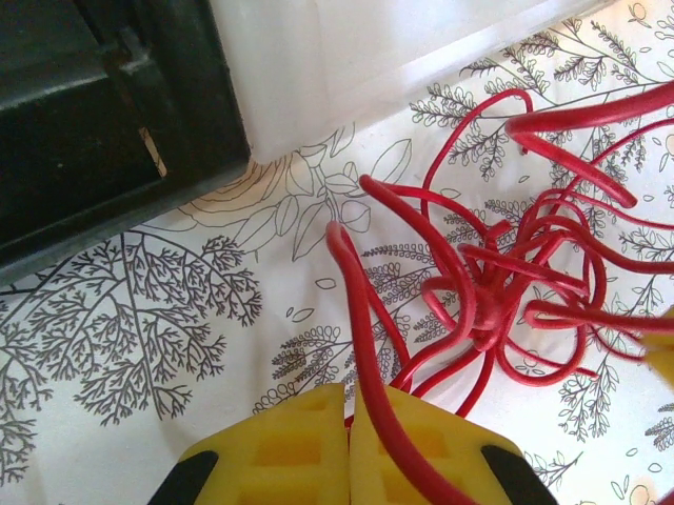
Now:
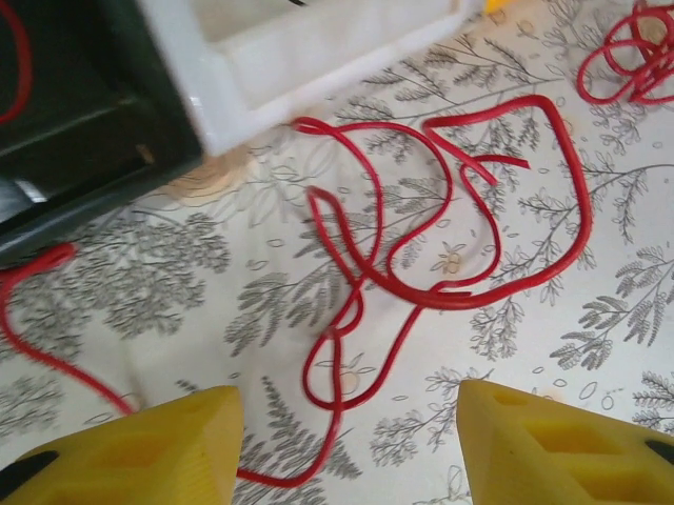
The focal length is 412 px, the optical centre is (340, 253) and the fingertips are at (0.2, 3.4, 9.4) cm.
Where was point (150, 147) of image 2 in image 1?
[157, 145]
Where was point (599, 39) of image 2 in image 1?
out of view
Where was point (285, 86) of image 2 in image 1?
[382, 61]
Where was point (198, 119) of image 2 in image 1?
[251, 104]
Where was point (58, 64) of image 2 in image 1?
out of view
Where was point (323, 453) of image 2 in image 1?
out of view
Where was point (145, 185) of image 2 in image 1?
[154, 207]
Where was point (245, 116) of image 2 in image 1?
[321, 103]
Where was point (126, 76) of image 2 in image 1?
[133, 18]
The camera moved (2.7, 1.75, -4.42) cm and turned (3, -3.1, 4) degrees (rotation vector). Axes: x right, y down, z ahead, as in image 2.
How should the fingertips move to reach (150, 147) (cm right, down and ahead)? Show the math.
In image 1: (157, 145)
Lens distortion: small
Corrected for the turn = (157, 145) rotated by (-3, 3.1, -4) degrees = (179, 182)
Disparity in y = 182 - 147 = 35 px
Pixels from centre = 182 - 253 = -71 px
Depth = (focal length * move down - pixels from centre * move ahead) / disparity = (412 * 1.75 - (-71) * (-4.42)) / 35 = (721 - 313.82) / 35 = 407.18 / 35 = 11.6 cm
Right of the camera = (x - centre x) * depth / focal length = (150 - 340) * 11.6 / 412 = -5.3 cm
Down from the camera = (y - centre y) * depth / focal length = (147 - 253) * 11.6 / 412 = -3.0 cm
From the fingertips = (right, down, depth) - fingertips = (-5.3, -3.0, 11.6) - (0.2, 3.4, 9.4) = (-5.5, -6.4, 2.2) cm
Would the fingertips close on that exact spot? no
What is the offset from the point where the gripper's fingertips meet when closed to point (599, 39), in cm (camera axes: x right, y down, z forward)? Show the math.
In image 1: out of view, so can't triangulate
Depth by eye ≈ 21.6 cm
Right of the camera ≈ 13.8 cm
Down from the camera ≈ -11.4 cm
From the fingertips = (right, down, depth) - fingertips = (13.8, -11.4, 21.6) - (0.2, 3.4, 9.4) = (13.6, -14.8, 12.2) cm
Would the fingertips close on that exact spot? no
